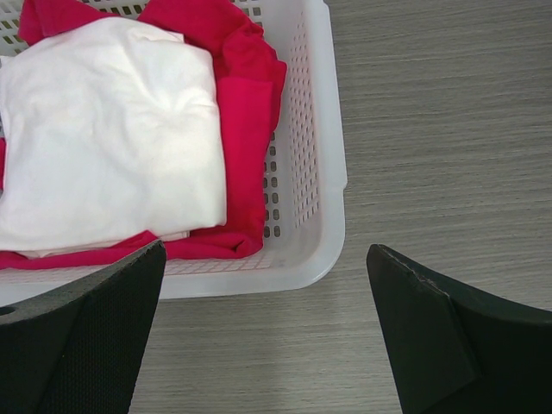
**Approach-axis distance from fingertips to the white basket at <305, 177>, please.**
101 mm

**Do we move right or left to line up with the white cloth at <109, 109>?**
left

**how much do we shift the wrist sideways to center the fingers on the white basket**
right: 26 mm

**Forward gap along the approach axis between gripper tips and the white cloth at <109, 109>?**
162 mm

